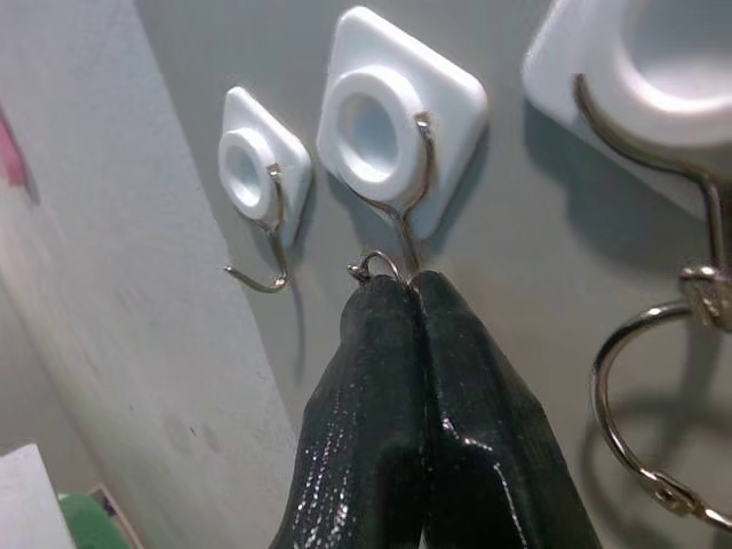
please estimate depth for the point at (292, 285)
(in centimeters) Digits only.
17.0
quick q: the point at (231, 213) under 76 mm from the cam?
no
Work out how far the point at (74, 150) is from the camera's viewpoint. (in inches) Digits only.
12.9
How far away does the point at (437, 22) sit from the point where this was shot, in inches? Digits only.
3.5
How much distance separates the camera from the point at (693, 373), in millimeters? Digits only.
77
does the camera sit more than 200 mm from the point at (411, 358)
no
